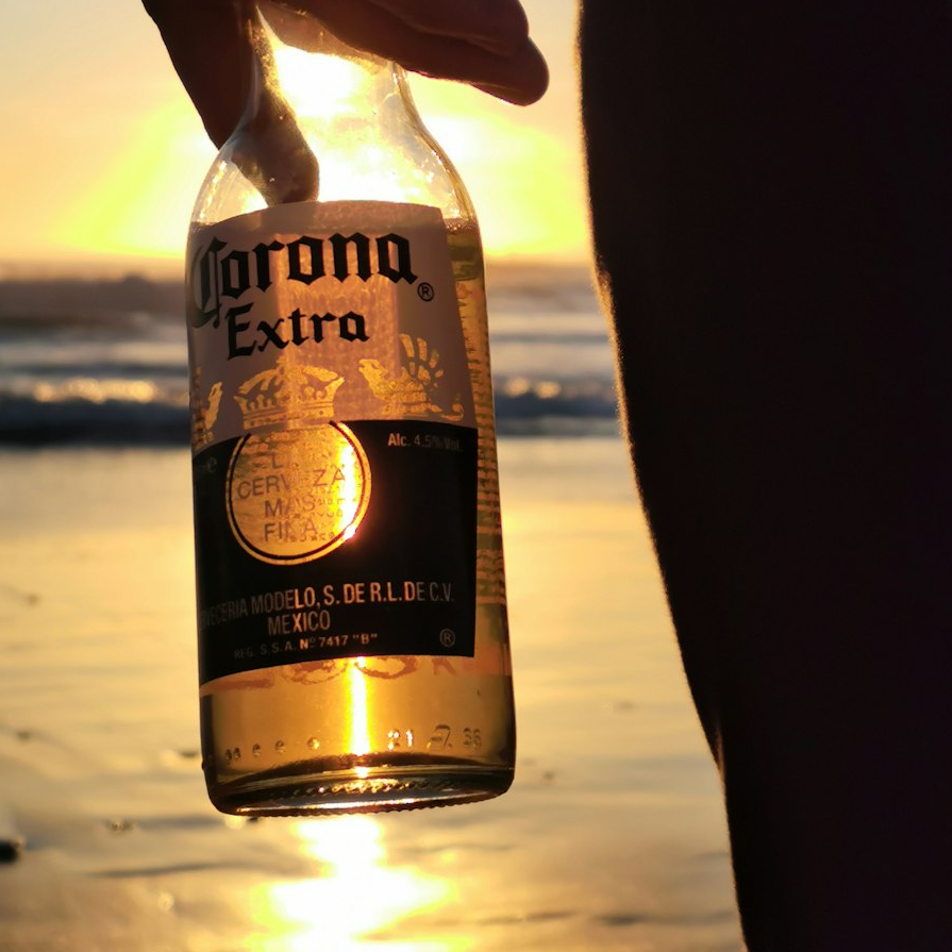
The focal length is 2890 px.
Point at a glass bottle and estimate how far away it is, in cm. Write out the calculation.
Location: (340, 451)
Edges: (312, 20), (363, 808)
Size in the image = √((363 - 312)² + (808 - 20)²) = 790 px
Actual size ≈ 15.9 cm
Distance = focal length × actual size / size in the image = 2890 × 15.9 / 790 = 58.2 cm
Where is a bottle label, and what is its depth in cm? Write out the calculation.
Location: (328, 439)
Edges: (328, 201), (336, 656)
Size in the image = √((336 - 328)² + (656 - 201)²) = 455 px
Actual size ≈ 9.0 cm
Distance = focal length × actual size / size in the image = 2890 × 9.0 / 455 = 57.2 cm
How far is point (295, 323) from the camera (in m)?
0.569
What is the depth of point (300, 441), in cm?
57.0
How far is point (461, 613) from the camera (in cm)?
57.4
